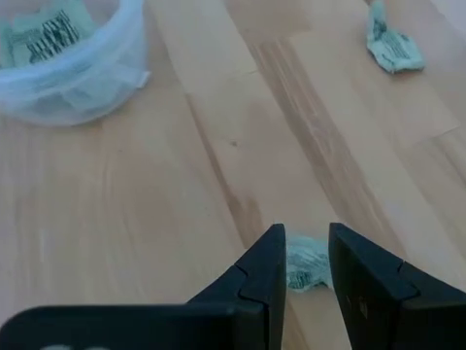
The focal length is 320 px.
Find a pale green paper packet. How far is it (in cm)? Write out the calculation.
Location: (394, 49)
Edges: (372, 55), (400, 33)
Apparent size = √((400 - 372)² + (55 - 33)²) = 36 px
Actual size ≈ 2.2 cm
Depth = focal length × actual size / apparent size = 320 × 2.2 / 36 = 19.6 cm
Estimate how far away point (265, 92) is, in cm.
18.1
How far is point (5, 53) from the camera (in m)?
0.16
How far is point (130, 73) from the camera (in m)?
0.16
